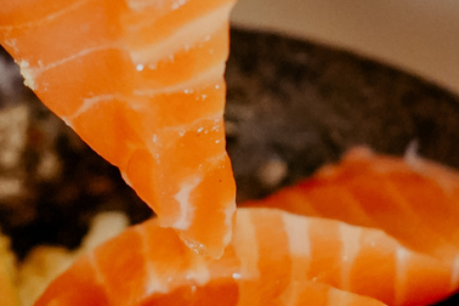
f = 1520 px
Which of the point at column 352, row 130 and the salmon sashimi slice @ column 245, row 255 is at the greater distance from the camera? point at column 352, row 130
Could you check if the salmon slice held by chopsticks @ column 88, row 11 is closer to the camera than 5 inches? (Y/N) N
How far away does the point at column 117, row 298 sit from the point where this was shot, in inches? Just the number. 9.2
